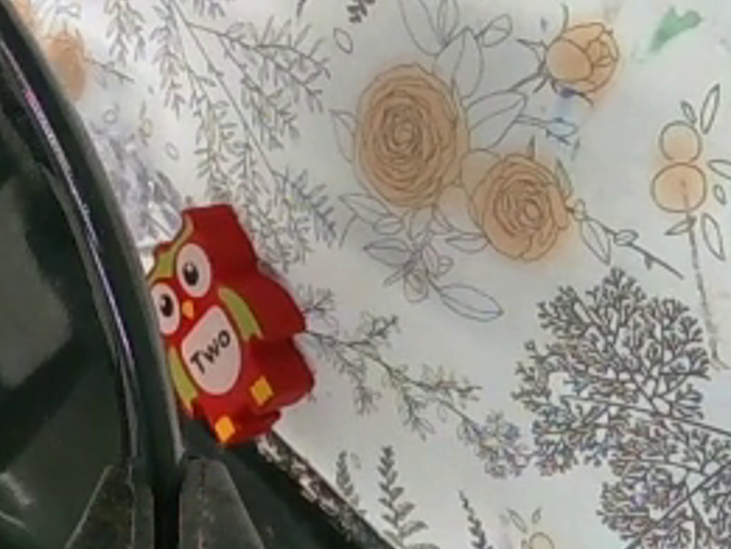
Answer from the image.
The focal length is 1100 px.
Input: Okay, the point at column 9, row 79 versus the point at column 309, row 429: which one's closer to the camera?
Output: Pretty sure it's the point at column 9, row 79.
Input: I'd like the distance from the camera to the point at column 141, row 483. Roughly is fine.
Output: Estimated at 13 cm.
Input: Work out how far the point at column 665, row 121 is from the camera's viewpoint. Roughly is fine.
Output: It's roughly 26 cm from the lens.
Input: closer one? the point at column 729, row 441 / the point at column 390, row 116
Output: It looks like the point at column 729, row 441 is nearer.
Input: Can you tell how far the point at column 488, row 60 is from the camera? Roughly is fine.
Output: Its depth is about 29 cm.
